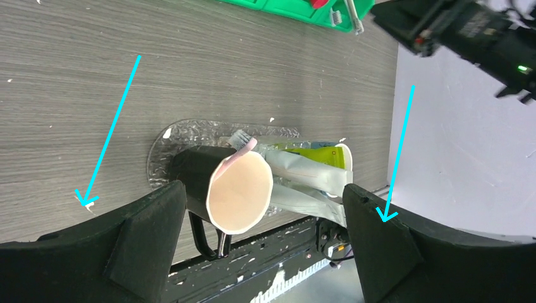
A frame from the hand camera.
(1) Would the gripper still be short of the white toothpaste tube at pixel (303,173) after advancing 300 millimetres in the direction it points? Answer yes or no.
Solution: no
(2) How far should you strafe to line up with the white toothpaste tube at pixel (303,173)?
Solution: right 44 millimetres
